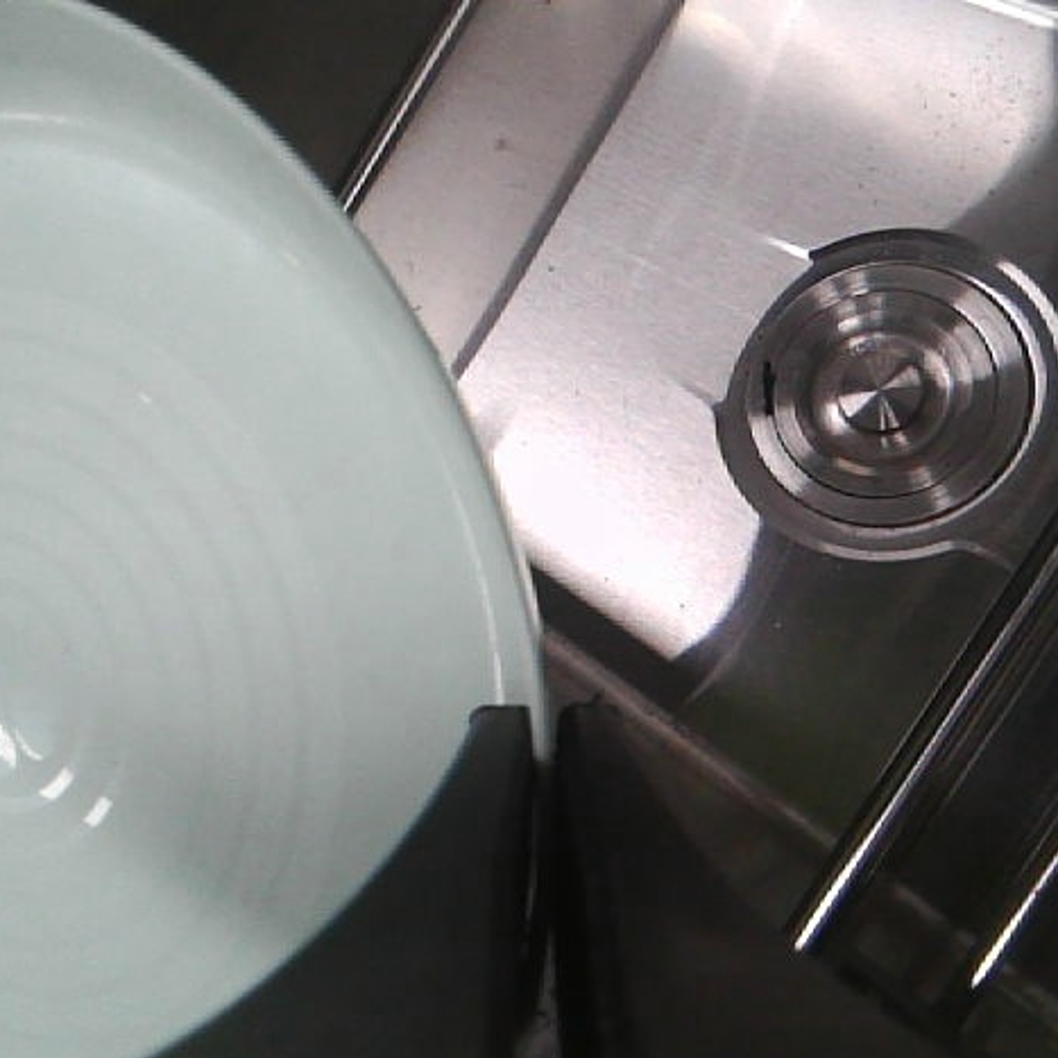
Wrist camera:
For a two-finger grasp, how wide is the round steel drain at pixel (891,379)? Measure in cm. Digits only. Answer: 11.3
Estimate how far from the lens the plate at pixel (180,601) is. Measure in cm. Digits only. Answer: 14.3
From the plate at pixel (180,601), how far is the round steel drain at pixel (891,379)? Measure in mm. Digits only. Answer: 365
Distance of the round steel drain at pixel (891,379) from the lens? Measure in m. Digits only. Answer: 0.451
